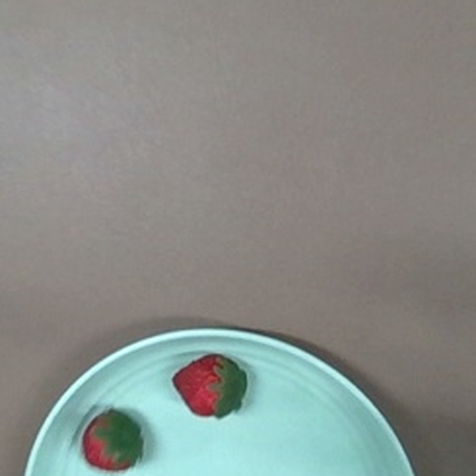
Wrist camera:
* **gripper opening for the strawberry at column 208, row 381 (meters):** 0.031
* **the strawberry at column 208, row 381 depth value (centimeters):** 35.5
